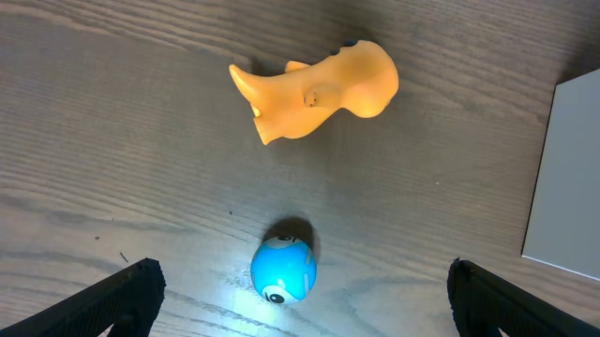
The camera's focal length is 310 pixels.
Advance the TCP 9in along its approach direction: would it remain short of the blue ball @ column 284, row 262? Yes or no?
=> No.
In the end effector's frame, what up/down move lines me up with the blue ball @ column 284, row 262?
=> Down 10.8cm.
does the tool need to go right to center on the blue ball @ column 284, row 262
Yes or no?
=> No.
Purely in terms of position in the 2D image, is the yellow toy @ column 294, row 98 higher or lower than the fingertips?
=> Higher.
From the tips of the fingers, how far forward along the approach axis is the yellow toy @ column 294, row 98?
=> Around 18.3cm.
